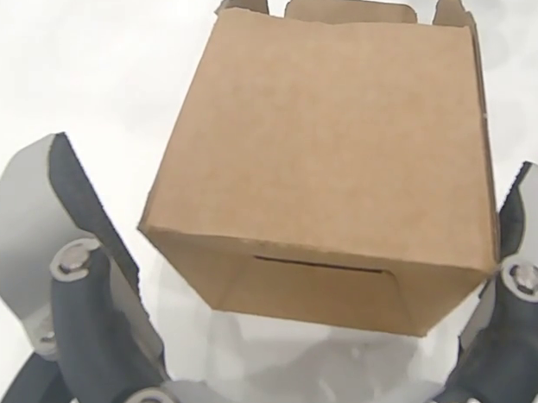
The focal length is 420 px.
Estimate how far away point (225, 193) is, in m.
0.10
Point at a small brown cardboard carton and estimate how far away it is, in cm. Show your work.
Pixel: (326, 182)
Opposite edges: (169, 144), (489, 163)
Apparent span = √((489 − 169)² + (163 − 144)²) = 321 px
Real span ≈ 7.9 cm
Depth = focal length × real span ÷ apparent span = 420 × 7.9 ÷ 321 = 10.3 cm
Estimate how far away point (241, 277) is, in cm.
11.2
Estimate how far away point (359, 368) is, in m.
0.15
